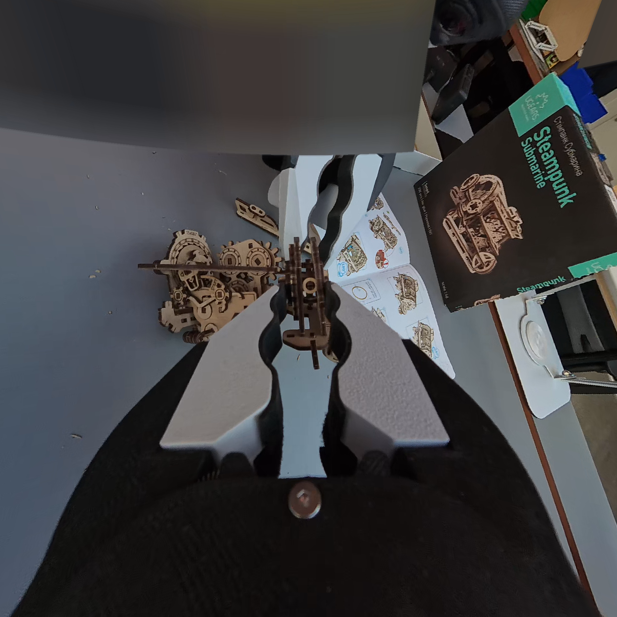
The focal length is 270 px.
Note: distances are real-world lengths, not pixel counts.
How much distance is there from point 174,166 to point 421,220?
12.68 inches

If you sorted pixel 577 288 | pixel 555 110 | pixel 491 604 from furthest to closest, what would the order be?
1. pixel 577 288
2. pixel 555 110
3. pixel 491 604

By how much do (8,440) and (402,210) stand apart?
420mm

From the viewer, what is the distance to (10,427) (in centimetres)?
14.2

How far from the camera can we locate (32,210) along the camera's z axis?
0.17 metres

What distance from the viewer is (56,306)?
16.4 centimetres

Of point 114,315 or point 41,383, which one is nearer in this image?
point 41,383

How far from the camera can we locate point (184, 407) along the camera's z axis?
72mm

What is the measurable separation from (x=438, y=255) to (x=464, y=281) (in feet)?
0.17

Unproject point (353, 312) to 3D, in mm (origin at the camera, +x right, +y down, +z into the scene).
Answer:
(18, 2, 109)

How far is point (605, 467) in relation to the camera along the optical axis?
2221mm

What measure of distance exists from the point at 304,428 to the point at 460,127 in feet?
2.18

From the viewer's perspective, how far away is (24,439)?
5.62 inches

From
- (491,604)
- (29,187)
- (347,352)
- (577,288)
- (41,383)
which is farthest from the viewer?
(577,288)

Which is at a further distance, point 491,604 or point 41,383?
point 41,383

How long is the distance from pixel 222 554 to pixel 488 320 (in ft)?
1.53

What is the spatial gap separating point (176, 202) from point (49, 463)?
0.18 meters

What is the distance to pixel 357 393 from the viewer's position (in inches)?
2.97

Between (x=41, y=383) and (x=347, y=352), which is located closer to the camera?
(x=347, y=352)

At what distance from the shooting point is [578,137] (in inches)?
9.79

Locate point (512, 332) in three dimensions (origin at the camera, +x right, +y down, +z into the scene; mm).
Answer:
(326, 39, 432)

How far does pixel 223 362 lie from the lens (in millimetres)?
86

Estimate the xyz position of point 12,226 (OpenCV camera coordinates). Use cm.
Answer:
(-17.6, -4.9, 16.4)
